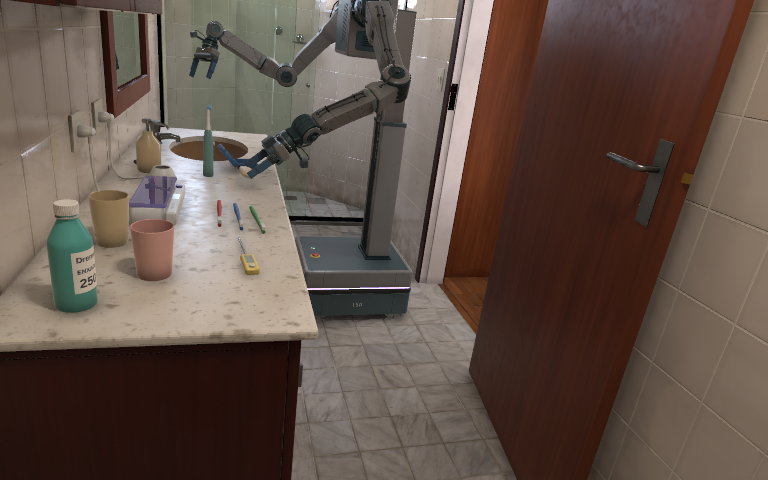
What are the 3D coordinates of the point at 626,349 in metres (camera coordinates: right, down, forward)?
(0.551, 0.249, 1.161)

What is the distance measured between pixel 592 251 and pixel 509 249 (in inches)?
20.73

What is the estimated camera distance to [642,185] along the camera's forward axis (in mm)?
1115

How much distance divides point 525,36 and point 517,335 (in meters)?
1.635

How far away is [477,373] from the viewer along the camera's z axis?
6.698ft

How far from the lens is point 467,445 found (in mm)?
1753

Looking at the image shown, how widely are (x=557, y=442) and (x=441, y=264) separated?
1552 millimetres

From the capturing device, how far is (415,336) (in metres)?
2.368

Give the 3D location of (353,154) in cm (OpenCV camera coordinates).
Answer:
(-23.5, -65.9, 394.1)

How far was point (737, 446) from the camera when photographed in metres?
1.064

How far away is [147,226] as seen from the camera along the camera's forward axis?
0.936m

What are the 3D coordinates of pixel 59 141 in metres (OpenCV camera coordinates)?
(-0.688, -0.209, 1.084)

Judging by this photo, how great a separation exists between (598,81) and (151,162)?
126.7 centimetres

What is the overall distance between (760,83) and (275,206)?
113.1 cm

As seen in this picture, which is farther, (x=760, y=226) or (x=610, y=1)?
(x=610, y=1)

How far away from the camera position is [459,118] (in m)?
2.579

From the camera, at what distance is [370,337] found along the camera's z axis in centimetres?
231.3

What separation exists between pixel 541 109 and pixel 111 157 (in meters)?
1.289

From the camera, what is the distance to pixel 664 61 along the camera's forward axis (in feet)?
3.519

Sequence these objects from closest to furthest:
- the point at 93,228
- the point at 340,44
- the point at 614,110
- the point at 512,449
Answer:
the point at 93,228
the point at 614,110
the point at 512,449
the point at 340,44

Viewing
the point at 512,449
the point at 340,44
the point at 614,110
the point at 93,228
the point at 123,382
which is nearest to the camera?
the point at 123,382

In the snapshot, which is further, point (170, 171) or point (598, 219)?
point (170, 171)
